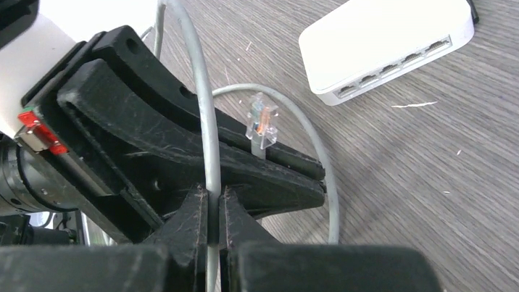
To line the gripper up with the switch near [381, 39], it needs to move 11.2 centimeters right.
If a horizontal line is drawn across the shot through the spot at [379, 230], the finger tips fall above it.
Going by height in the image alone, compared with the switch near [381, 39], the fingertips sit lower.
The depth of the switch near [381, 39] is 21.1 centimeters.
